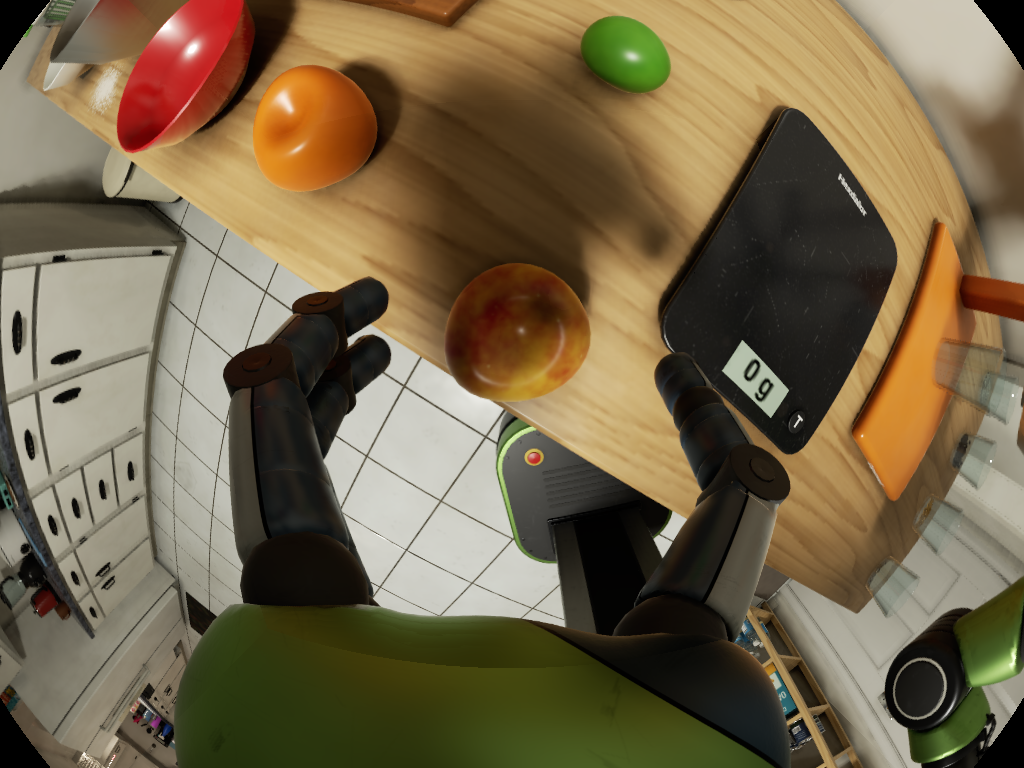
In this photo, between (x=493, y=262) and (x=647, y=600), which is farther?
(x=493, y=262)

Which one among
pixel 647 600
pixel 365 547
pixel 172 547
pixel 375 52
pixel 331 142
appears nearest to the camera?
pixel 647 600

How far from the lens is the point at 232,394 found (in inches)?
2.39

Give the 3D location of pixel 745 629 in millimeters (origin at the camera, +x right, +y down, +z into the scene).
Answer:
(1134, 1192, 1211)

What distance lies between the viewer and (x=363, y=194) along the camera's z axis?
19.0 centimetres

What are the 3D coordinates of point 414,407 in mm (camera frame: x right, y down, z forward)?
(-316, 76, 1141)

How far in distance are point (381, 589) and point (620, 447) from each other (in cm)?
160.1

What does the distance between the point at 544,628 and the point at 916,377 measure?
1.402 ft

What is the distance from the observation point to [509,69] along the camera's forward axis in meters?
0.167

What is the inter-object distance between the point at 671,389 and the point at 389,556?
151.3cm

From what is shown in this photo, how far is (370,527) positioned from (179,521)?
140.5 centimetres

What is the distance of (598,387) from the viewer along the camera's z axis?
222mm

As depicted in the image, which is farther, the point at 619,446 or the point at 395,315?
the point at 619,446

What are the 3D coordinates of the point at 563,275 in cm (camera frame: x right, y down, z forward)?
(3.0, -6.3, 20.4)

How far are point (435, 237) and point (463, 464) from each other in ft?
3.494

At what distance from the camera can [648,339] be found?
213 mm

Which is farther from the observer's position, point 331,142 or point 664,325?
point 664,325

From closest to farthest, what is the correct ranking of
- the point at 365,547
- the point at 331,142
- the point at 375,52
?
the point at 331,142
the point at 375,52
the point at 365,547

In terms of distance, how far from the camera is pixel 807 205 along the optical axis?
16.7 centimetres

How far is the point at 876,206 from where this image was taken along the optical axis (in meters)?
0.174

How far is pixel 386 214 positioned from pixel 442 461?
1.075 metres

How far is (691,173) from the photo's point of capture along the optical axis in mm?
183

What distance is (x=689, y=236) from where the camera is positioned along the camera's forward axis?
0.639 ft
